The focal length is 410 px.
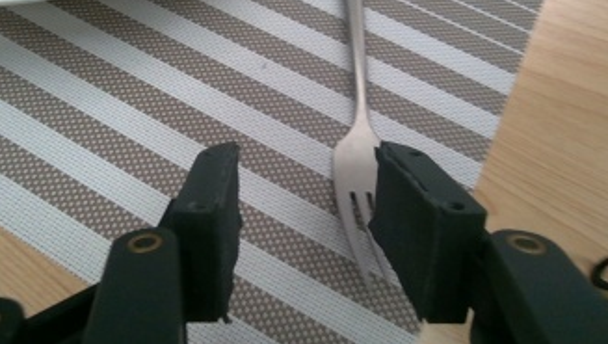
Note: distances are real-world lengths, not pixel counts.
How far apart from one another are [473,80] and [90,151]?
15.3cm

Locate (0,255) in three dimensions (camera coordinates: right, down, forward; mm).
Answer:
(-101, 28, 128)

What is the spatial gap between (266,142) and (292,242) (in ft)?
0.125

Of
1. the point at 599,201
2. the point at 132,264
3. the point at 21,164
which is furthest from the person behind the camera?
the point at 599,201

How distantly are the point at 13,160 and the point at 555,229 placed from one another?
0.197m

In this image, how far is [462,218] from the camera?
75mm

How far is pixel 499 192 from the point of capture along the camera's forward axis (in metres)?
0.155

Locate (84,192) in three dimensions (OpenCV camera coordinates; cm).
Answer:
(-7.8, 0.7, 13.7)

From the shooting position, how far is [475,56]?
0.174 meters

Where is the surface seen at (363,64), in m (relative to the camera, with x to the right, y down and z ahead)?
(0.024, -0.044, 0.165)

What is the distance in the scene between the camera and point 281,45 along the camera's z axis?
16.5 centimetres

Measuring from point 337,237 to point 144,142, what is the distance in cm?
7.8

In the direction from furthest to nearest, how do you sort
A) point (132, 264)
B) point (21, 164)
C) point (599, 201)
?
point (599, 201) → point (21, 164) → point (132, 264)

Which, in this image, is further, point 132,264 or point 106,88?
point 106,88

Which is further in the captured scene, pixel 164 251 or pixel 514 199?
pixel 514 199

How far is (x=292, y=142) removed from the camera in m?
0.152

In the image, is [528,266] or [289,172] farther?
[289,172]

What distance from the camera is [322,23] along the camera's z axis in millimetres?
171

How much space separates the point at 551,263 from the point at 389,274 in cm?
7.7

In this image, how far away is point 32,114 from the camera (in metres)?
0.144

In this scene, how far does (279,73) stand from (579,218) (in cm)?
12.3

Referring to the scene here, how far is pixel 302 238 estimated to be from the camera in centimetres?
14.2

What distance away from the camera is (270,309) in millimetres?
133
